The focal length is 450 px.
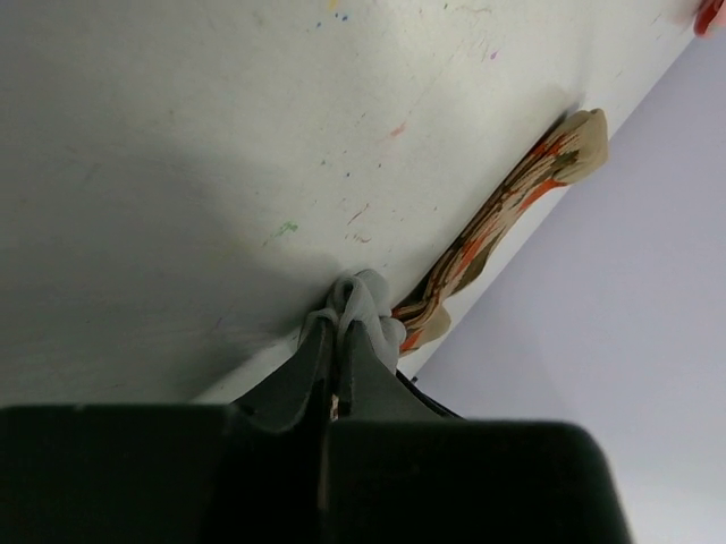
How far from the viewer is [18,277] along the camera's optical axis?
0.199ft

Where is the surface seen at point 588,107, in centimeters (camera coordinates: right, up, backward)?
(14.9, 11.1, -29.0)

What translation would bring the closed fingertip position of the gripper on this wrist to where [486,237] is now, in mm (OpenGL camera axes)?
(78, 39, -106)

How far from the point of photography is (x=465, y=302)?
484 mm

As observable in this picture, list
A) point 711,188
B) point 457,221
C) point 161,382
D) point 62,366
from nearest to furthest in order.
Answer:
point 62,366 < point 161,382 < point 457,221 < point 711,188

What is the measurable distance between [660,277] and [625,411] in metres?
0.177

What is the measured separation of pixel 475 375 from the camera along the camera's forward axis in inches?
25.25

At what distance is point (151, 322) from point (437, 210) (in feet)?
0.413

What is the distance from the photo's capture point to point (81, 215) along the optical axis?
0.202 ft

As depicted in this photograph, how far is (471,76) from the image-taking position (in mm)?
127

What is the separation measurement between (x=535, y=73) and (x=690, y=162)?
496mm

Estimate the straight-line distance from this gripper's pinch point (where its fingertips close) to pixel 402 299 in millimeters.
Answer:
96

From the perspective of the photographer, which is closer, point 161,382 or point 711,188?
point 161,382

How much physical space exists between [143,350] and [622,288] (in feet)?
1.980

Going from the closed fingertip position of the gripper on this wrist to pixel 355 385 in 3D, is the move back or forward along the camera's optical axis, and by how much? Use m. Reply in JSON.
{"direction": "back", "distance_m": 0.061}

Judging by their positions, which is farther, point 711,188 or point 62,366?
point 711,188

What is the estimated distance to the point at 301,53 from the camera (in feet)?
0.239

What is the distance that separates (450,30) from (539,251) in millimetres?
546

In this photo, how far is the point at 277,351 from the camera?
0.152m

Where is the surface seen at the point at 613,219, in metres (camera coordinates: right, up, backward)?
(0.323, 0.071, -0.564)

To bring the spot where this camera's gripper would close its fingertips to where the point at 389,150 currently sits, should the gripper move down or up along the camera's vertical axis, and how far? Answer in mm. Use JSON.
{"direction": "up", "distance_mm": 51}

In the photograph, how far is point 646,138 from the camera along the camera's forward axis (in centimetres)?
54.8

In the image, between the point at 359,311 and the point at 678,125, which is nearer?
the point at 359,311

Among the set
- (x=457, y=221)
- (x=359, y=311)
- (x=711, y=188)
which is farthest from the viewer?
(x=711, y=188)

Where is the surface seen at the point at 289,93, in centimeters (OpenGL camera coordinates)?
(-1.2, 3.2, -7.7)

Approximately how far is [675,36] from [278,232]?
1.461ft

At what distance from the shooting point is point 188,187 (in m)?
0.074
